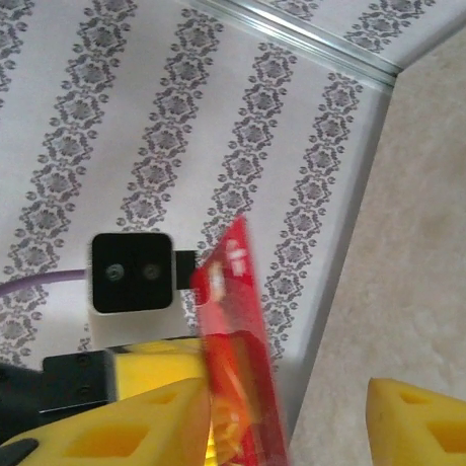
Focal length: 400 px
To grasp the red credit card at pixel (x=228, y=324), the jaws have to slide left.
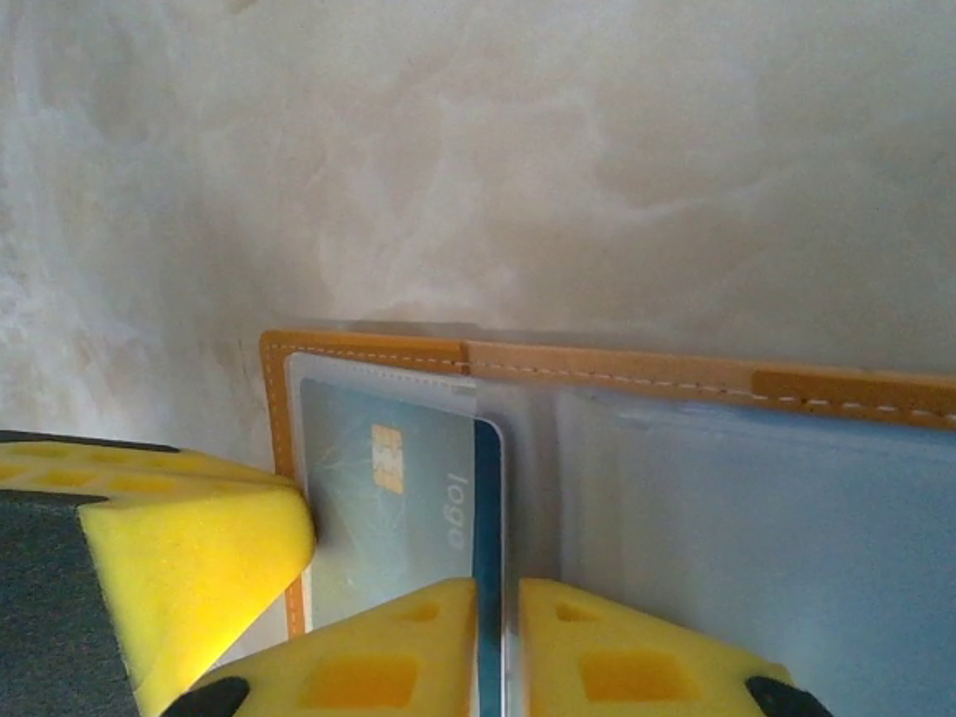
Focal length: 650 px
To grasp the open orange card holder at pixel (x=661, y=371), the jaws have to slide right.
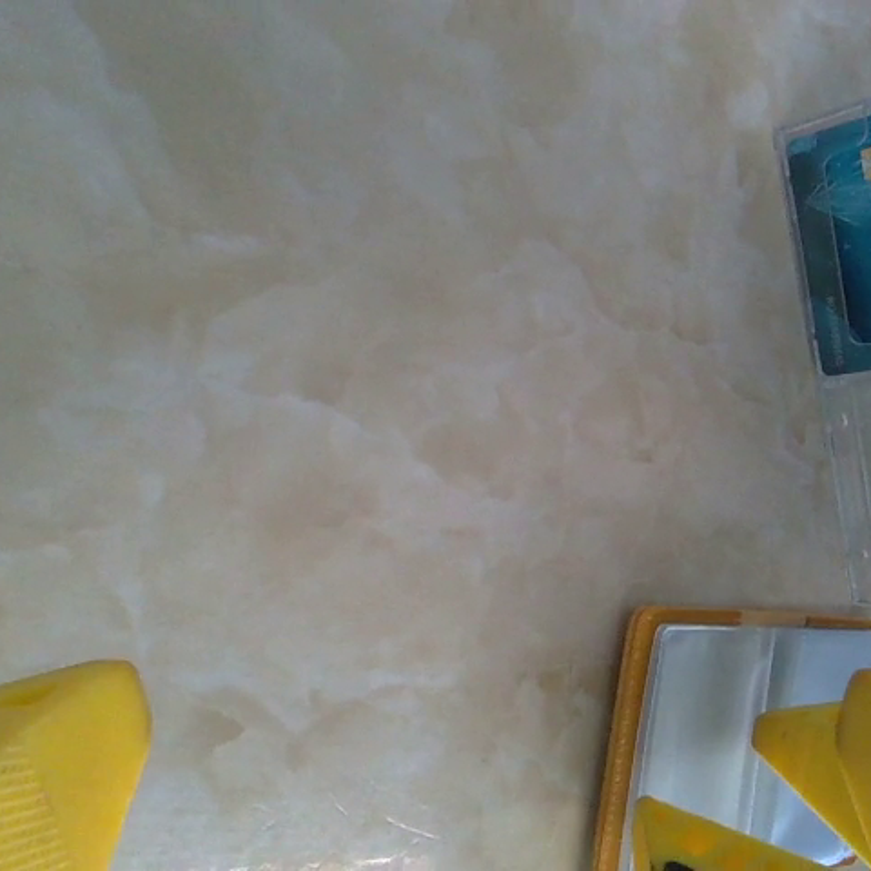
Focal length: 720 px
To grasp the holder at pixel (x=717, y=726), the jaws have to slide right.
